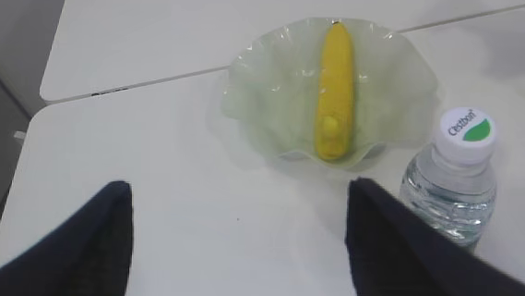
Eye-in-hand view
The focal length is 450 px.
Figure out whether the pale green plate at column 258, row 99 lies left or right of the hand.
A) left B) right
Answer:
B)
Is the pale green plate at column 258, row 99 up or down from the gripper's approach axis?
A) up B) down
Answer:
B)
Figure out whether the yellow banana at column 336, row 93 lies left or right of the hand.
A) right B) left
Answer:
A)
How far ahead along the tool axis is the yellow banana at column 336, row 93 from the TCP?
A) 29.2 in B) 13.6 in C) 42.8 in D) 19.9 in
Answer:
B)
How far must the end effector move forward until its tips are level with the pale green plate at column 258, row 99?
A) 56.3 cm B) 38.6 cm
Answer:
B)
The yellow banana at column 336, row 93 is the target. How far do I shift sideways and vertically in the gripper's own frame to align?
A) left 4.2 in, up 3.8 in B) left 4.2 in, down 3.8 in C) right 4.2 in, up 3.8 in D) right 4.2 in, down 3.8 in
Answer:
D)
